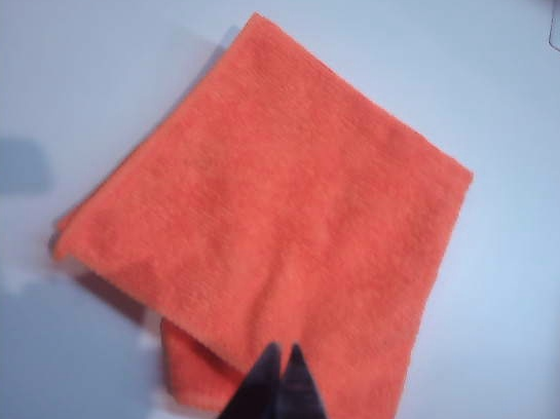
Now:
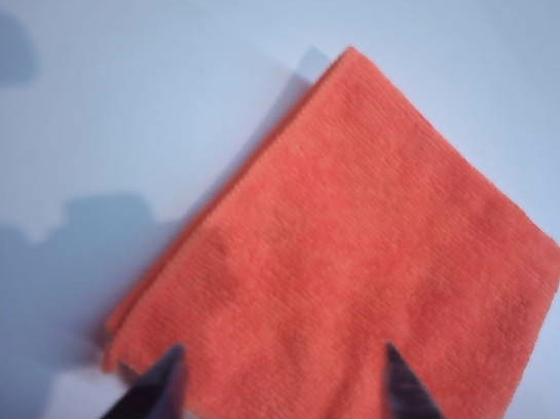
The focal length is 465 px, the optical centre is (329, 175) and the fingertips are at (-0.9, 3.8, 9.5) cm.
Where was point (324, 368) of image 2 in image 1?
[250, 266]
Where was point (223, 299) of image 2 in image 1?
[158, 212]
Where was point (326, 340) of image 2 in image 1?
[251, 245]
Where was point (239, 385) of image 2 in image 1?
[174, 277]
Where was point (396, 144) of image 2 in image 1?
[304, 88]
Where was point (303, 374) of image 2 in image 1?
[231, 270]
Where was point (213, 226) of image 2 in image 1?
[146, 155]
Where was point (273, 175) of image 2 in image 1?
[198, 117]
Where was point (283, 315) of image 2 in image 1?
[212, 225]
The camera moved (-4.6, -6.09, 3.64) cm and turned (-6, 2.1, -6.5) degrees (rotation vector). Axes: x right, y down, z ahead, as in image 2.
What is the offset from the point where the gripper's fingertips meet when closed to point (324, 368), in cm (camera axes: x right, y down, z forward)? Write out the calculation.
Match in image 1: (250, 266)
Lens distortion: small
Corrected for the turn = (250, 266) rotated by (6, -2.1, 6.5) degrees = (227, 206)
Disparity in y = 206 - 368 = -162 px
Pixels from centre = 206 - 175 = 31 px
Depth = (focal length * move down - pixels from centre * move ahead) / disparity = (465 * (-6.09) - 31 * 3.64) / (-162) = (-2831.85 - 112.84) / (-162) = -2944.69 / (-162) = 18.2 cm
Right of the camera = (x - centre x) * depth / focal length = (324 - 329) * 18.2 / 465 = -0.2 cm
Down from the camera = (y - centre y) * depth / focal length = (368 - 175) * 18.2 / 465 = 7.6 cm
From the fingertips = (right, down, depth) - fingertips = (-0.2, 7.6, 18.2) - (-0.9, 3.8, 9.5) = (0.7, 3.8, 8.7) cm
Between the fingers? no
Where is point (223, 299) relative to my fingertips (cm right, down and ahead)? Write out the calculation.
Match in image 1: (158, 212)
Lens distortion: small
Corrected for the turn = (158, 212) rotated by (6, -2.1, 6.5) degrees = (138, 143)
Disparity in y = 143 - 299 = -156 px
Pixels from centre = 143 - 175 = -32 px
Depth = (focal length * move down - pixels from centre * move ahead) / disparity = (465 * (-6.09) - (-32) * 3.64) / (-156) = (-2831.85 - (-116.48)) / (-156) = -2715.37 / (-156) = 17.4 cm
Right of the camera = (x - centre x) * depth / focal length = (223 - 329) * 17.4 / 465 = -4.0 cm
Down from the camera = (y - centre y) * depth / focal length = (299 - 175) * 17.4 / 465 = 4.6 cm
From the fingertips = (right, down, depth) - fingertips = (-4.0, 4.6, 17.4) - (-0.9, 3.8, 9.5) = (-3.1, 0.8, 7.9) cm
Between the fingers? no
